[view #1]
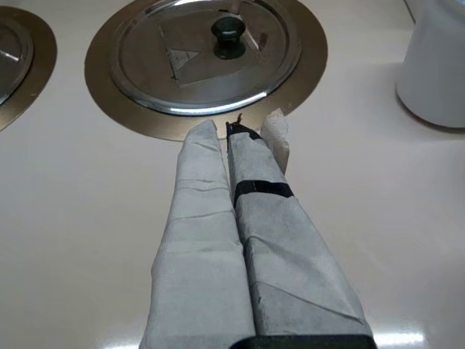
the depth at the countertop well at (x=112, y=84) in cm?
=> 47.0 centimetres
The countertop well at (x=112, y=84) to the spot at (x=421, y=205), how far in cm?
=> 34.1 centimetres
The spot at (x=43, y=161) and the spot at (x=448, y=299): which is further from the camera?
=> The spot at (x=43, y=161)
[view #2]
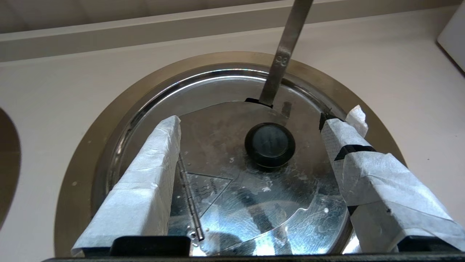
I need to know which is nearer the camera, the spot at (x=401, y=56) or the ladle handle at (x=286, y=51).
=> The ladle handle at (x=286, y=51)
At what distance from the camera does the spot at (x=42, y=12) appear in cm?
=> 28.8 centimetres
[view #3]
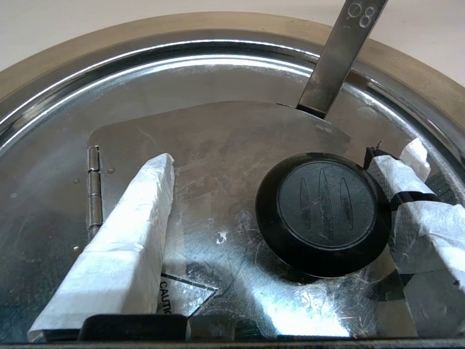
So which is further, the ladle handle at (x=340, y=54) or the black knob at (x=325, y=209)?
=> The ladle handle
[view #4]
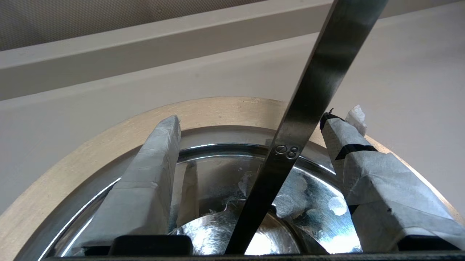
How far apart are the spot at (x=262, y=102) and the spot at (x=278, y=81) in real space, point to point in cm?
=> 2.8 centimetres
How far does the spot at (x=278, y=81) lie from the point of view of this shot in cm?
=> 17.9 centimetres
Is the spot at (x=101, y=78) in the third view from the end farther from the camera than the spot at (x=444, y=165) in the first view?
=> No
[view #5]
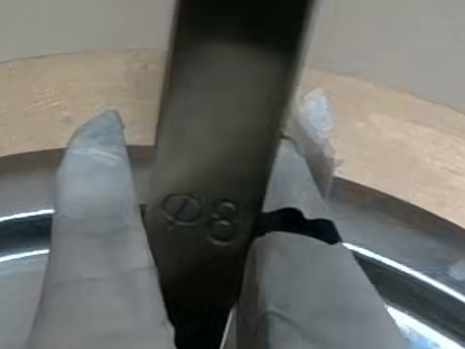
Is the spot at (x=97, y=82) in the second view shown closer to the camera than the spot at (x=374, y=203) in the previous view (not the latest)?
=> No
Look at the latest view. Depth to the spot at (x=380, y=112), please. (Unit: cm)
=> 15.2 centimetres
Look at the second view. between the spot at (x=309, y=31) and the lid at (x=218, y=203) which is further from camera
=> The spot at (x=309, y=31)
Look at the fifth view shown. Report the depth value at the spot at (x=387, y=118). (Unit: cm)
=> 15.2 centimetres
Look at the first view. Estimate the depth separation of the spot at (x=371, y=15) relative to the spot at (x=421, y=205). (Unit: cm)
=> 14.0 centimetres
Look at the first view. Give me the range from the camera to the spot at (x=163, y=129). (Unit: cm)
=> 42.9 centimetres
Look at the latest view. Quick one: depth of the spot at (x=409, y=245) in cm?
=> 14.1 centimetres
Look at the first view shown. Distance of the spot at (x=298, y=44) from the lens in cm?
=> 49.9 centimetres
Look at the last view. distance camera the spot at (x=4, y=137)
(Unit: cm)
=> 13.9 centimetres
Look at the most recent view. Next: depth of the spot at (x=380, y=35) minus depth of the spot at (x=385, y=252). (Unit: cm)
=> 2.7 centimetres
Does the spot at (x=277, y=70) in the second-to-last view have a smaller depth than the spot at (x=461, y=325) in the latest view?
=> No
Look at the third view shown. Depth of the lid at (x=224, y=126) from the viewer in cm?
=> 14.4 centimetres
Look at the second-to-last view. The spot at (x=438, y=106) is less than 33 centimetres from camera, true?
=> Yes
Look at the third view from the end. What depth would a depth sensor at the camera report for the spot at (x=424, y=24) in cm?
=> 19.2 centimetres
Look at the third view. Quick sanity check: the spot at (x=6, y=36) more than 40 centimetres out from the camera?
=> No
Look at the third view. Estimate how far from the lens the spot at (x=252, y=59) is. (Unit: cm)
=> 17.3 centimetres
